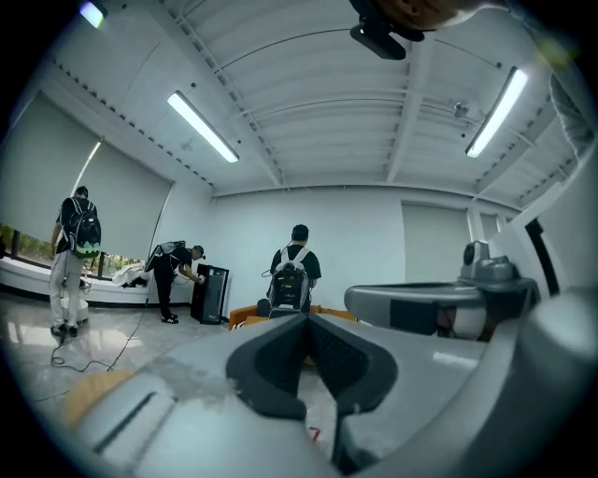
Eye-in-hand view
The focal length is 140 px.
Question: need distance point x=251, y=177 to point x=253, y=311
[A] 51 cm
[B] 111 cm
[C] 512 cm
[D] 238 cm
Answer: D

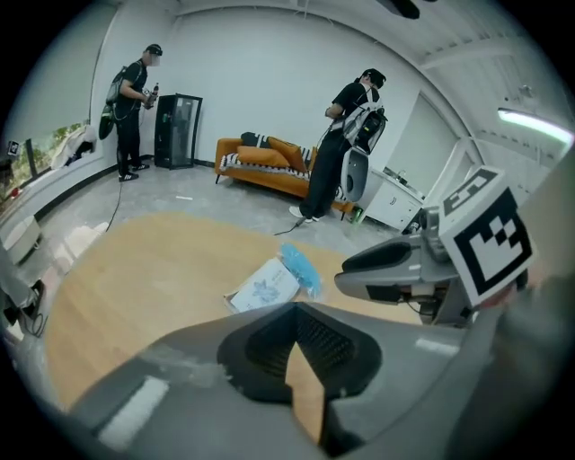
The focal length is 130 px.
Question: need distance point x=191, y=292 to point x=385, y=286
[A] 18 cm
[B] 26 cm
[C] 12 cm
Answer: B

